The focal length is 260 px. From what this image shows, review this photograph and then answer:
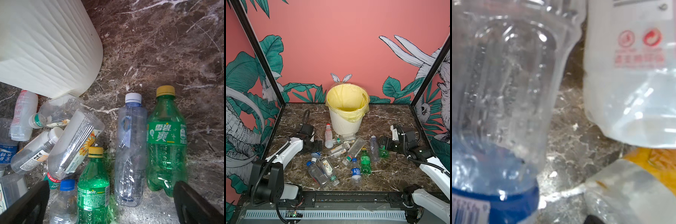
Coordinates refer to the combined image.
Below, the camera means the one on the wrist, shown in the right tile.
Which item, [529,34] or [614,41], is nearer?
[529,34]

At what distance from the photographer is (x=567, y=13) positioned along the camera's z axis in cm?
8.6

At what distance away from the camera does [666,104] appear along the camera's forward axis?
0.118m

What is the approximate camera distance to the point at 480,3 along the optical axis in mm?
71

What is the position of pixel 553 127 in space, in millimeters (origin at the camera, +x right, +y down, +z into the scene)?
(-7, 8, 166)

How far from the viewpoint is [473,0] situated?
7.0 cm

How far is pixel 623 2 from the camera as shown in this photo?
110 mm

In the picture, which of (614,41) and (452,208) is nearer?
(452,208)

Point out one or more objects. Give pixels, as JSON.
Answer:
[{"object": "blue-labelled bottle", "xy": [478, 99]}]

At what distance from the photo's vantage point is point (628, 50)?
0.367 feet

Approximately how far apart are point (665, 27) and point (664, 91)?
0.84 inches

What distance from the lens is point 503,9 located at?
73mm

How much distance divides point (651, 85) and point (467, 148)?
0.234ft

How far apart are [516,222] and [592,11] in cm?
8.6

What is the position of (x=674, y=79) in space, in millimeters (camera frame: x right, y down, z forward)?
(36, -12, 113)

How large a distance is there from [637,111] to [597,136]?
0.067 m

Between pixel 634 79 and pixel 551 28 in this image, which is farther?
pixel 634 79

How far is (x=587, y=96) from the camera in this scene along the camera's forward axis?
5.13 inches
